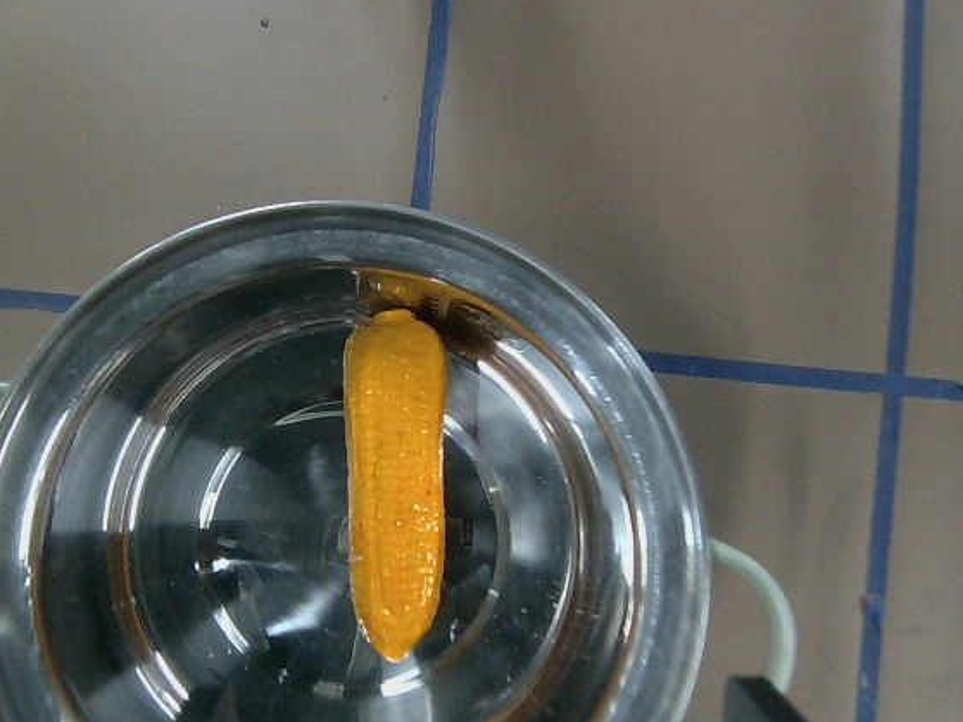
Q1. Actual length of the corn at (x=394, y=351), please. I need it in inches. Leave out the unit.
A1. 5.3

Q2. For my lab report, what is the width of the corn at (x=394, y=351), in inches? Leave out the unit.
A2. 1.4

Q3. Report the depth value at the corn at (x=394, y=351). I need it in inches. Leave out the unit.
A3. 11.6

